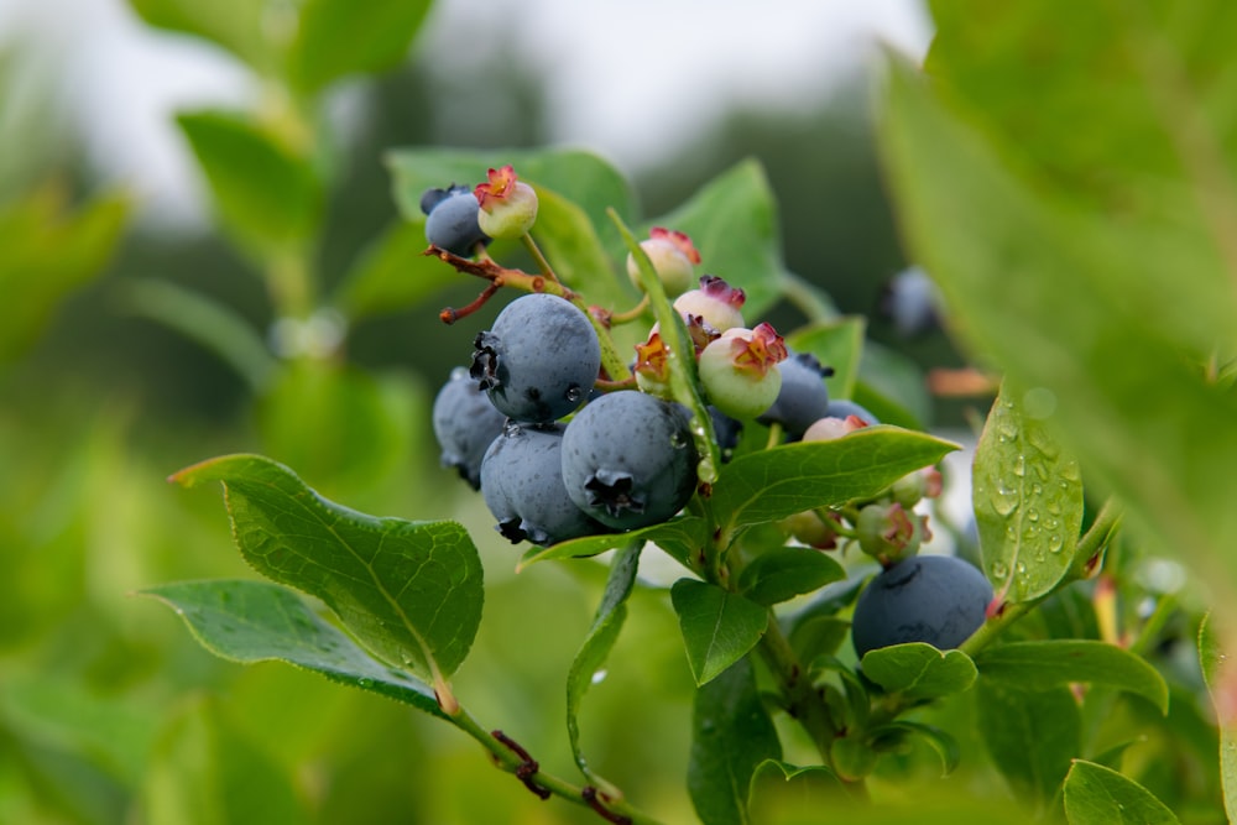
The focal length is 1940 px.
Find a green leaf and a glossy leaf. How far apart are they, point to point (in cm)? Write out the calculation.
Green leaf: pixel (283, 635), depth ~ 21.2 cm
Glossy leaf: pixel (356, 564), depth ~ 19.9 cm
Difference across the image ~ 1.3 cm
Depth difference = 21.2 - 19.9 = 1.3 cm
Straight-line distance = sqrt(difference across the image**2 + depth difference**2) = sqrt(1.3**2 + 1.3**2) = 1.8 cm
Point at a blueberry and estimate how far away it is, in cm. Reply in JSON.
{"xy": [920, 604], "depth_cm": 20.3}
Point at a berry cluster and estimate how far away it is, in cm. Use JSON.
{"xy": [640, 424], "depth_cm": 18.2}
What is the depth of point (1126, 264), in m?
0.137
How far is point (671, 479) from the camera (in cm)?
18.4
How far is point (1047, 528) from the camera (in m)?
0.195
